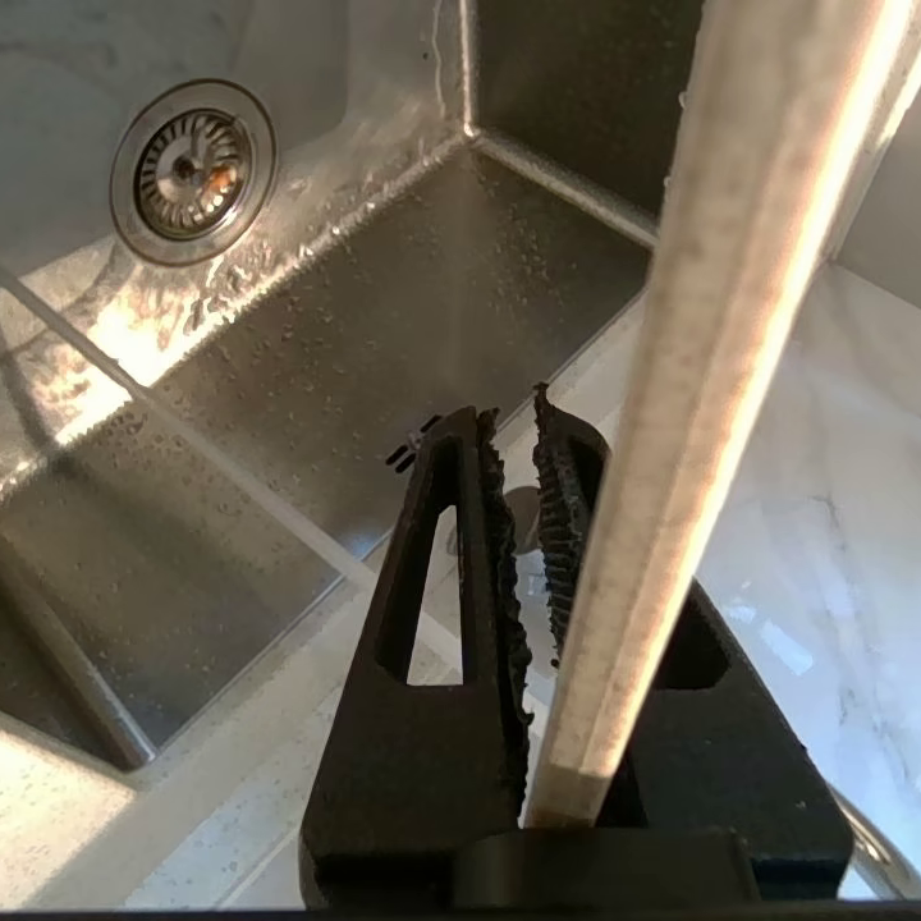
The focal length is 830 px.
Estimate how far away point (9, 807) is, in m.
0.339
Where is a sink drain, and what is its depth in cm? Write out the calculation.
Position in the image: (193, 170)
Opposite edges: (162, 263), (222, 82)
Size in pixels = sqrt((222 - 162)^2 + (263 - 82)^2) = 191 px
Physical size: about 11.5 cm
Depth = focal length * physical size / size in pixels = 830 * 11.5 / 191 = 50.0 cm
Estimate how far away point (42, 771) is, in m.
0.343
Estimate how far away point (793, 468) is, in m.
0.631
